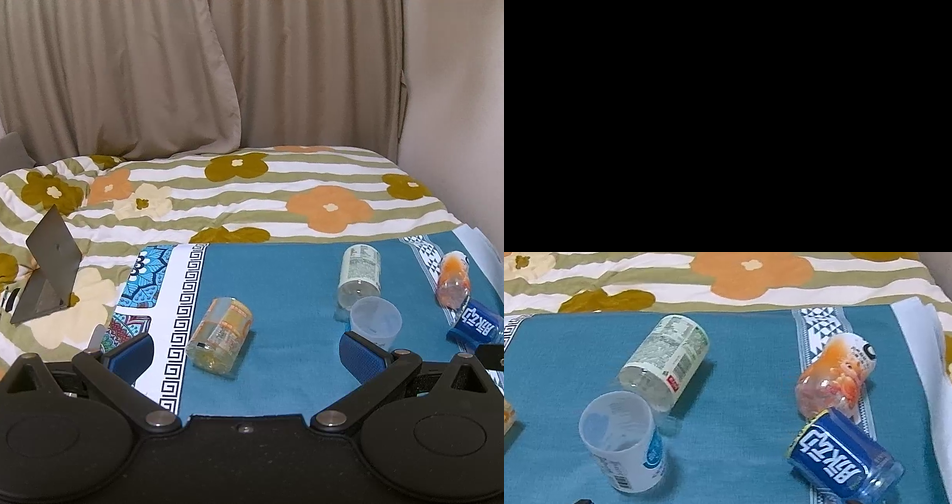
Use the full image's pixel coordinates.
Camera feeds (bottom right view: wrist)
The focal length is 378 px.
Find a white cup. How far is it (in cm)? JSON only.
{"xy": [625, 447], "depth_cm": 28.8}
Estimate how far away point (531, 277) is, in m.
0.917
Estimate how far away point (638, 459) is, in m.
0.283
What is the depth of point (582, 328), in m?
0.474
